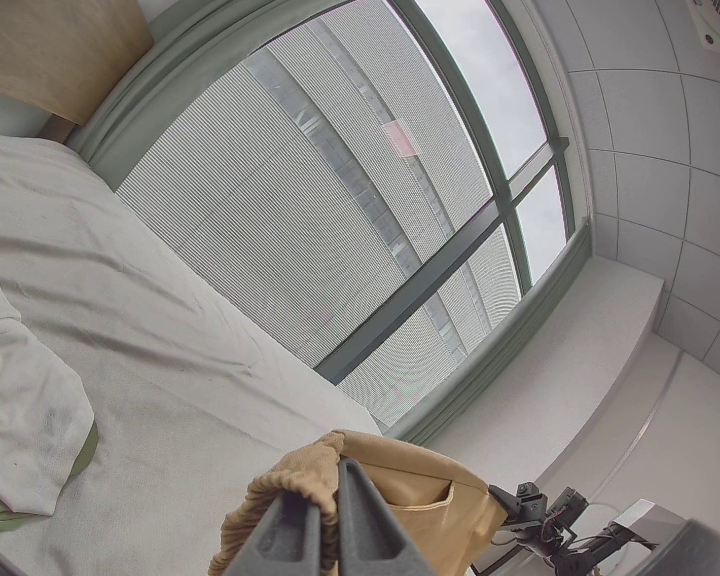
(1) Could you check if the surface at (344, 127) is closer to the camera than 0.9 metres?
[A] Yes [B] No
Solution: B
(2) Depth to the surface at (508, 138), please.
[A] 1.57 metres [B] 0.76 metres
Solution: A
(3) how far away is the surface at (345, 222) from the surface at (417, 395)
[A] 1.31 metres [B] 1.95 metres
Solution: A
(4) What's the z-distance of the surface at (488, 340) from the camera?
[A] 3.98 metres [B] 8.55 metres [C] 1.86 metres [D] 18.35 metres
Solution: C
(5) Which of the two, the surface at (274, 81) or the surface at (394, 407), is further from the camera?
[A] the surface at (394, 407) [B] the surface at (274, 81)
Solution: A
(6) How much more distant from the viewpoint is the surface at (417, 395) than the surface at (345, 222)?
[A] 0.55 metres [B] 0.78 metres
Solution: A
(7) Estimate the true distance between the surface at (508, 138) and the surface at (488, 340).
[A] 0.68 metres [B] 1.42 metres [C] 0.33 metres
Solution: B
